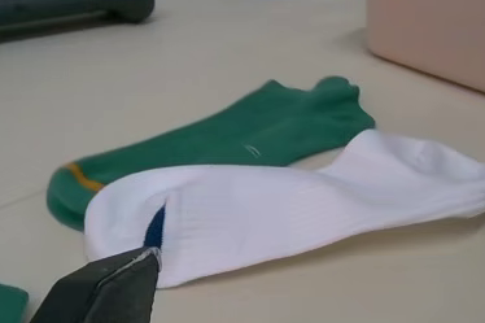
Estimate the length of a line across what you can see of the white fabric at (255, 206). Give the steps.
Physical span ≈ 20.8 cm
Edge pixels: (87, 246), (467, 157)
Apparent span = √((467 - 87)² + (246 - 157)²) = 390 px
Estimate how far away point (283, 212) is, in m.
0.247
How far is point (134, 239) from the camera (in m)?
0.237
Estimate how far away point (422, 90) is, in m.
0.406
